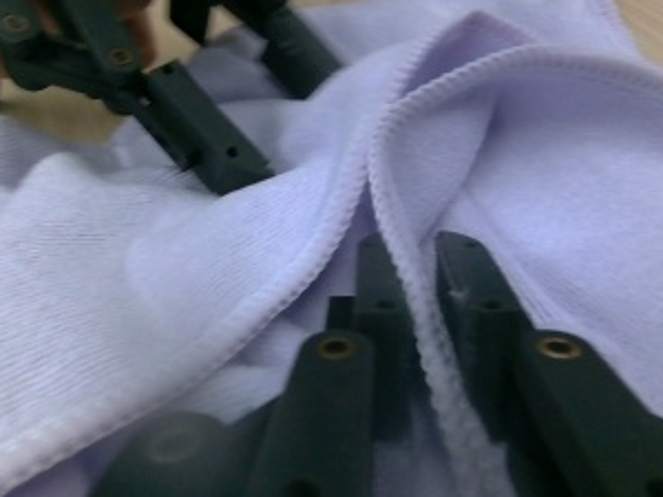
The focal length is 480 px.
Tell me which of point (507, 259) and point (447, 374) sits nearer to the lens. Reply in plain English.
Between point (507, 259) and point (447, 374), the lens is nearest to point (447, 374).
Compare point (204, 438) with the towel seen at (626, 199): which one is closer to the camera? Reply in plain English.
The nearer to the camera, of point (204, 438) and the towel seen at (626, 199), is point (204, 438).
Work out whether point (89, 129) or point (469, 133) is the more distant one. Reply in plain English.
Of point (89, 129) and point (469, 133), the camera is farther from point (89, 129).
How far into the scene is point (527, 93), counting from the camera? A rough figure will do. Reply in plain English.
Seen from the camera, point (527, 93) lies at a depth of 12 centimetres.
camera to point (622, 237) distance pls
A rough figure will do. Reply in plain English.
The camera sees point (622, 237) at a depth of 11 centimetres.
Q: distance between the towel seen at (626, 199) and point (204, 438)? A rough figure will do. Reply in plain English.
The direct distance between the towel seen at (626, 199) and point (204, 438) works out to 11 centimetres.
